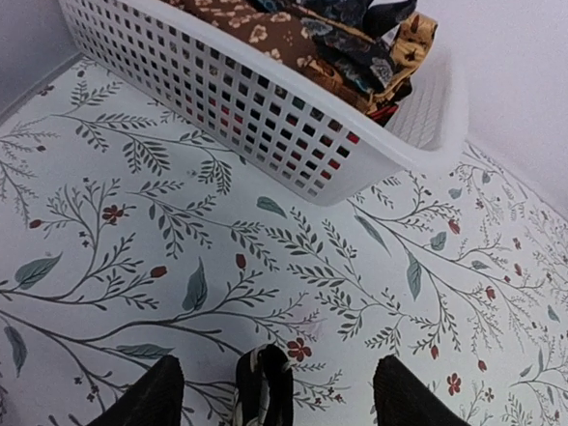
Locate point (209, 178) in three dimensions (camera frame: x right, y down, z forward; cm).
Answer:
(-5.2, -2.4, 22.4)

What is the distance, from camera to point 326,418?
0.16 meters

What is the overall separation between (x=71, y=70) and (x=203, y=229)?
20.0 cm

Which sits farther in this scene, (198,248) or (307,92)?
(198,248)

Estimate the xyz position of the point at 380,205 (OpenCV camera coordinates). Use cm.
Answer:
(8.1, -0.6, 26.9)

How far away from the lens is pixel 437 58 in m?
0.29

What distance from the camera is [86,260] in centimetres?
16.4

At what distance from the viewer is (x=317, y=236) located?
229 mm

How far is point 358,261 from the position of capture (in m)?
0.23

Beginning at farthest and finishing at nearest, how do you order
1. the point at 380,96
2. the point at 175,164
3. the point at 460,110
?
the point at 380,96 > the point at 175,164 > the point at 460,110

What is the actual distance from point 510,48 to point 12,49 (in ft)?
1.78

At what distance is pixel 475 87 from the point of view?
368 millimetres

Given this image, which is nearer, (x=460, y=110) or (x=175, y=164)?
(x=460, y=110)

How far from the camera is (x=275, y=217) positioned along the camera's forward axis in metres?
0.23

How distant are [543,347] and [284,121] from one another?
13.48 inches

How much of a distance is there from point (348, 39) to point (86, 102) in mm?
207

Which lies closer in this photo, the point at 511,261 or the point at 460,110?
the point at 460,110

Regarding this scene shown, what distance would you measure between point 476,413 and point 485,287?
119 millimetres

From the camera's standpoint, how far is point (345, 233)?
23.9 cm

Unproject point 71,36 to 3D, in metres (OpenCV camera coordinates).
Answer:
(-0.202, -0.168, 0.237)

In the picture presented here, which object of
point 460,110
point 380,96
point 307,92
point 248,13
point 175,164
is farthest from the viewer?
point 380,96

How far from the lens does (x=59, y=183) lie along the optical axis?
0.593 feet

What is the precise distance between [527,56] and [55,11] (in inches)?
20.87
